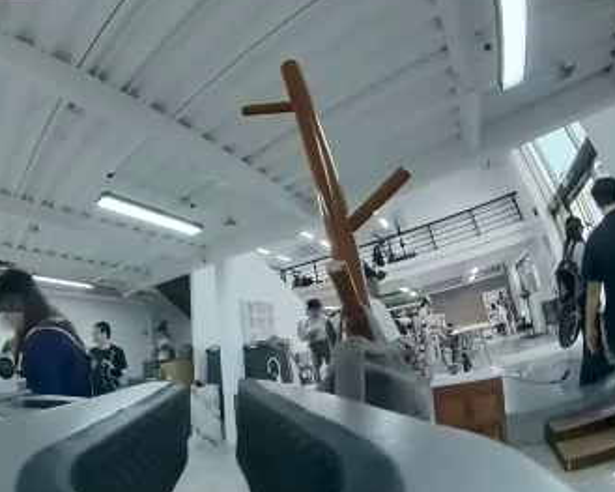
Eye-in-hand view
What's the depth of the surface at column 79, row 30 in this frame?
About 0.99 m
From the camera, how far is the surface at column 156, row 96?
About 1.62 m
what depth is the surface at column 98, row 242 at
About 3.40 m
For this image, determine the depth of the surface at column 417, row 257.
About 5.99 m
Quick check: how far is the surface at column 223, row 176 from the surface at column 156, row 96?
About 0.98 m
